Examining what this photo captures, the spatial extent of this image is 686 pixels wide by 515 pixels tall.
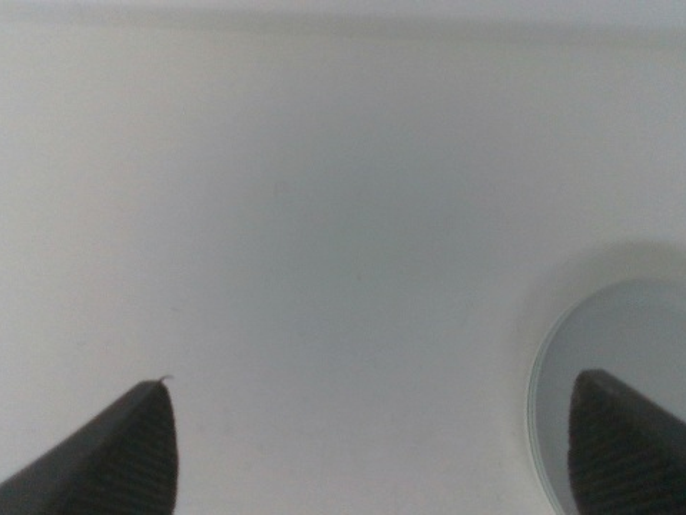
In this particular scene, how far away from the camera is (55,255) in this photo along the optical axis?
37.6cm

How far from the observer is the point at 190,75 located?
1.396ft

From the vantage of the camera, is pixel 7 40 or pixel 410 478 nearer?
pixel 410 478

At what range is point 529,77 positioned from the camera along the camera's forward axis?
0.470 meters

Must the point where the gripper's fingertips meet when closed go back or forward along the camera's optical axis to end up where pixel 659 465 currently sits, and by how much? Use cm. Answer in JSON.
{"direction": "back", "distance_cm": 3.2}

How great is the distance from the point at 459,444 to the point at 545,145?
218 millimetres

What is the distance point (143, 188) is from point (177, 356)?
106 mm

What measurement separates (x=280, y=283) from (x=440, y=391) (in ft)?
0.377

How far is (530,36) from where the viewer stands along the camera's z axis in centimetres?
47.9

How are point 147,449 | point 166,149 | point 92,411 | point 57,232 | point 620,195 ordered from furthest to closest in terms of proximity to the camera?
point 620,195 > point 166,149 > point 57,232 > point 92,411 > point 147,449

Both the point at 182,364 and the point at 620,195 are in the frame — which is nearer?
the point at 182,364

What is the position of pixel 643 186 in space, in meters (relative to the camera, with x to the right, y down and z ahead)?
(0.214, -0.050, 0.458)

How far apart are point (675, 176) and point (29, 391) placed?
0.443 meters

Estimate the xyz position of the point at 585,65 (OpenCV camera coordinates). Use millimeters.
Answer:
(181, -144, 481)

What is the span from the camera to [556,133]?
0.460 metres

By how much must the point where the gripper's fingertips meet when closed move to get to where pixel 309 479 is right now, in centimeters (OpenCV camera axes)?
(-2.5, 9.3, 23.7)

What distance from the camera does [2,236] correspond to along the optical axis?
1.228 ft

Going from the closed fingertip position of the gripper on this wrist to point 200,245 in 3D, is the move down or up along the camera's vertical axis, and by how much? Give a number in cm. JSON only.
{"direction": "up", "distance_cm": 3.6}

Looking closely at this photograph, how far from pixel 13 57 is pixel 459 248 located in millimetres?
304

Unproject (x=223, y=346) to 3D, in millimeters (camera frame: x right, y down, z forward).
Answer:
(-68, 51, 371)

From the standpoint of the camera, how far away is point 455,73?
461 mm

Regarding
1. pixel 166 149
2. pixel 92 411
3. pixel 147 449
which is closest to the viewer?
pixel 147 449

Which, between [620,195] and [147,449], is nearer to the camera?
[147,449]

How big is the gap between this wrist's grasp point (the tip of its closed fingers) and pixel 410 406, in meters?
0.267

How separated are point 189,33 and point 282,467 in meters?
0.283

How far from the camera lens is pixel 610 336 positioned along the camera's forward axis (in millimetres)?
414

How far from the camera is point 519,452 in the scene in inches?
14.92
